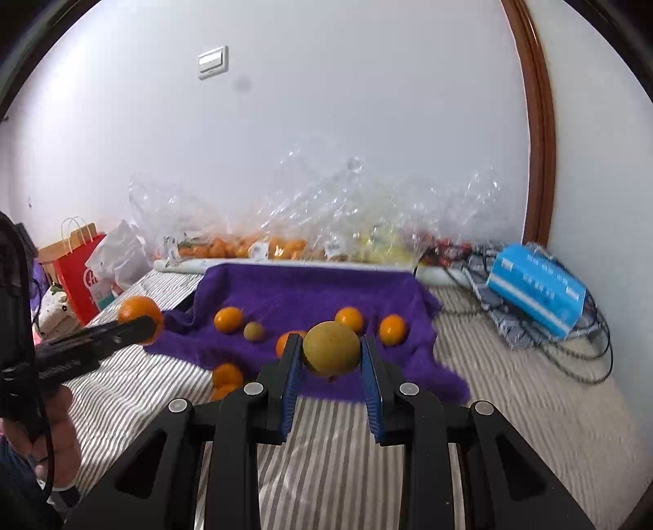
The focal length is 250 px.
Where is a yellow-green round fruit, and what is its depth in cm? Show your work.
Pixel: (332, 348)
Opposite edges: (303, 349), (360, 349)
Span in pixels = 360 - 303 = 57 px
Physical span ≈ 2.5 cm
Depth = focal length × physical span / span in pixels = 250 × 2.5 / 57 = 11.0 cm
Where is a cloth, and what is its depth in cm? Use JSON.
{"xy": [286, 299], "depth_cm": 38.0}
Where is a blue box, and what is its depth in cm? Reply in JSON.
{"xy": [522, 277], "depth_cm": 27.1}
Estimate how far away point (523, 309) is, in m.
0.280
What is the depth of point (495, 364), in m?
0.234
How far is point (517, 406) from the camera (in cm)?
17.8
